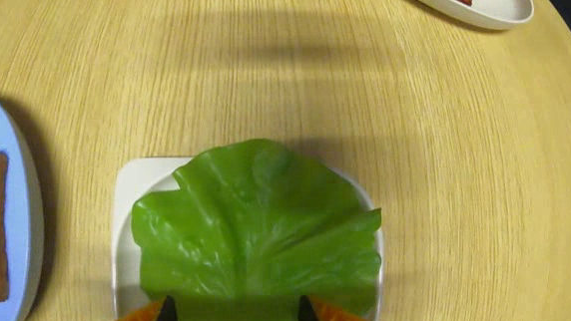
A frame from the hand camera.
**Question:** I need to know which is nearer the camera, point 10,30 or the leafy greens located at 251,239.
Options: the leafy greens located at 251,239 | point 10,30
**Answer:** the leafy greens located at 251,239

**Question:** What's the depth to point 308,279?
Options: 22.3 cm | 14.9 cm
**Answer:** 14.9 cm

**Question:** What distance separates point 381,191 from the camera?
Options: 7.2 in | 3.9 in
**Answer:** 7.2 in

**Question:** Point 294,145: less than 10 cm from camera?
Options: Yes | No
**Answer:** No

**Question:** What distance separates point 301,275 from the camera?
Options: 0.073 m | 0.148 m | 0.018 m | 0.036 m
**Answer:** 0.148 m

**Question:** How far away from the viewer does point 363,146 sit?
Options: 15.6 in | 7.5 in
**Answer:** 7.5 in

